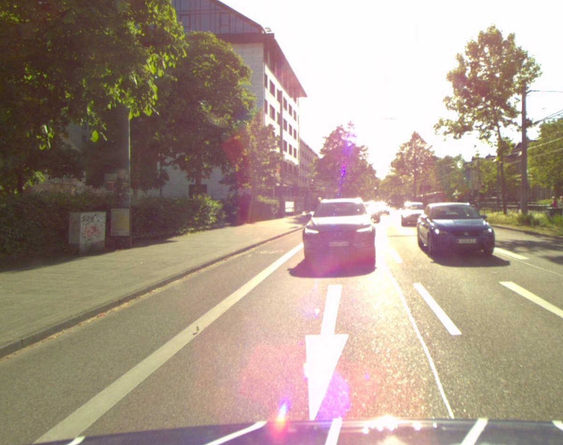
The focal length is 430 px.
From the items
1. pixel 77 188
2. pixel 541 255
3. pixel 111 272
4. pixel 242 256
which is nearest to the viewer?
pixel 111 272

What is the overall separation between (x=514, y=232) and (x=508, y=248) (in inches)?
233

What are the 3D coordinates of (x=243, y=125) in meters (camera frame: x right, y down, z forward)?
(-2.17, -5.83, 26.04)

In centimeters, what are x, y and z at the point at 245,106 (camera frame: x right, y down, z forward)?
(-192, -649, 2437)

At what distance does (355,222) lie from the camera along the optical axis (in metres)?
12.2

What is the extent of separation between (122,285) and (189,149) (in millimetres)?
14855

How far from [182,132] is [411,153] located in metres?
49.0

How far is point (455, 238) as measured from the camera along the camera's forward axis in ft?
38.1

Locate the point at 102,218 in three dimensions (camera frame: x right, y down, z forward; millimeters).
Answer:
(-5065, -129, 13158)

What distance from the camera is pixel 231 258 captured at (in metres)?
13.3

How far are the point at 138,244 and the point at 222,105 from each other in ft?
35.0

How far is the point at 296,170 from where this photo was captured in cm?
7021

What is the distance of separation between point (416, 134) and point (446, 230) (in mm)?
58894

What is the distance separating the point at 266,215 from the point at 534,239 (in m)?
22.8

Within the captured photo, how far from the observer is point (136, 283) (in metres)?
9.26

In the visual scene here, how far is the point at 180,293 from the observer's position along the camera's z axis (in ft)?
28.8

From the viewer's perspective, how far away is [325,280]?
9.22 m

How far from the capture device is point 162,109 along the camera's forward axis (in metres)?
19.2

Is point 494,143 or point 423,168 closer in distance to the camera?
point 494,143

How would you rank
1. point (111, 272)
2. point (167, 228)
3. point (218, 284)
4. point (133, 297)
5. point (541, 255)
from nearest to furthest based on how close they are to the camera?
point (133, 297) → point (218, 284) → point (111, 272) → point (541, 255) → point (167, 228)

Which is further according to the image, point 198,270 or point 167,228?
point 167,228

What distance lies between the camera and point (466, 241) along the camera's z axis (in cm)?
1156

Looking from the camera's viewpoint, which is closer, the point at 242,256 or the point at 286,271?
the point at 286,271
